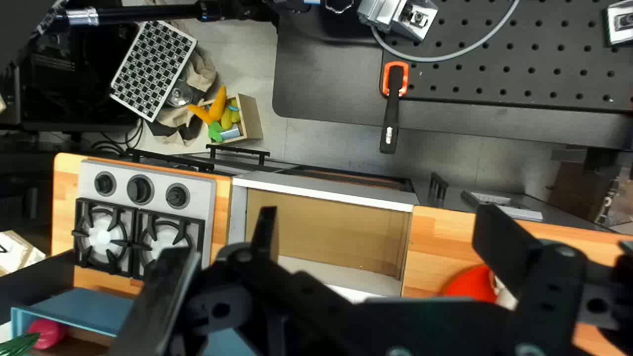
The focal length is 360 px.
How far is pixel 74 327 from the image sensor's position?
2.060ft

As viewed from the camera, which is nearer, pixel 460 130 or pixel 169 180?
pixel 460 130

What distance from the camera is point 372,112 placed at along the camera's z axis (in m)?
0.45

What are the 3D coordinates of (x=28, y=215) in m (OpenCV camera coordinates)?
(-0.802, 0.103, 1.011)

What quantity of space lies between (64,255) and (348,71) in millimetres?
687

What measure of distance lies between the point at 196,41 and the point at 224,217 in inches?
30.68

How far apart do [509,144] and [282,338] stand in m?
1.17

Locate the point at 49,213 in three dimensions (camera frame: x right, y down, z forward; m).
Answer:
(-0.774, 0.100, 1.052)

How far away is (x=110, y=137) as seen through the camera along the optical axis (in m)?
1.42

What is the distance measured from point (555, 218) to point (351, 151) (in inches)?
26.19

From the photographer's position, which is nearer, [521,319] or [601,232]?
[521,319]

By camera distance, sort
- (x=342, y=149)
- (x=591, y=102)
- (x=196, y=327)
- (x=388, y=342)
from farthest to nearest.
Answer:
(x=342, y=149)
(x=591, y=102)
(x=196, y=327)
(x=388, y=342)

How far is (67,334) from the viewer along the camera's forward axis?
640mm

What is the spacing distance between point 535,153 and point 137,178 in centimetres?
107.0

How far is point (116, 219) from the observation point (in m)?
0.71

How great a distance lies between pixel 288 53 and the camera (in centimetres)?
47.5

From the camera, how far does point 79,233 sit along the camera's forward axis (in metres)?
0.73

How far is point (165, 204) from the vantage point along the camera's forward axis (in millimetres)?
689

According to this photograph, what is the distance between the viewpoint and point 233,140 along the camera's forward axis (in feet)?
3.78

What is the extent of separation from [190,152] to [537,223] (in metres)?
1.14

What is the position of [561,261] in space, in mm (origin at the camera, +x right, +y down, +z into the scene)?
(74, 25, 110)

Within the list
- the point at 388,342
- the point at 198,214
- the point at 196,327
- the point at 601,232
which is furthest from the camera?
the point at 198,214

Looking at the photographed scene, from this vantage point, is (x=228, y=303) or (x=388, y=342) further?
(x=228, y=303)
